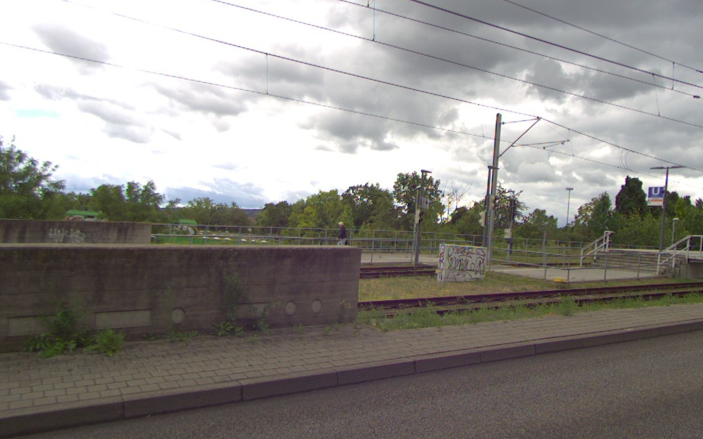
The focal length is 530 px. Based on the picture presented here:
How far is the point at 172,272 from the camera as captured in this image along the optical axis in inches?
238

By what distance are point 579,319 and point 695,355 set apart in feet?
5.64

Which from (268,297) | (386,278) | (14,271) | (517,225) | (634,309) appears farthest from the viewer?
(517,225)

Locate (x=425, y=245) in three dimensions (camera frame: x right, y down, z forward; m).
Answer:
(4.78, 1.62, 34.32)

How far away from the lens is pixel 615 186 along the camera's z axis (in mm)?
77667

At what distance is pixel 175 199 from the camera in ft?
95.2

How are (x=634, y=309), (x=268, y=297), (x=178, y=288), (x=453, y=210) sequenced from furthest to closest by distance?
(x=453, y=210), (x=634, y=309), (x=268, y=297), (x=178, y=288)

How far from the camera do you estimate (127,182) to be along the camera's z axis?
27.7 m

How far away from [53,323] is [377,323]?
401 cm

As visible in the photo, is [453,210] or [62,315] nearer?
[62,315]

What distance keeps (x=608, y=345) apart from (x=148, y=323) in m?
6.10

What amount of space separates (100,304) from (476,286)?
13.4m

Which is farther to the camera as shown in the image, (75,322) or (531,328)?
(531,328)

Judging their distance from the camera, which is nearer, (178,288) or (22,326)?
(22,326)

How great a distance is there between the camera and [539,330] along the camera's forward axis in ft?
24.4

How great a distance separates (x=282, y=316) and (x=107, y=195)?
2390 cm

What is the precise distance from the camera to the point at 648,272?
22.7 m

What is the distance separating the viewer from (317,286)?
7.20 meters

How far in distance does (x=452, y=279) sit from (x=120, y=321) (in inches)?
542

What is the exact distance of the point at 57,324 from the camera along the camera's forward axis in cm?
538

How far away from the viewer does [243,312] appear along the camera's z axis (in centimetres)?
656

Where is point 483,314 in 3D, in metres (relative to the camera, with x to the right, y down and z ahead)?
(2.40, 1.68, 9.72)

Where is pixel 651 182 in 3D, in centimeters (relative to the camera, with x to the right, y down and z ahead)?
(1524, -177, 2752)
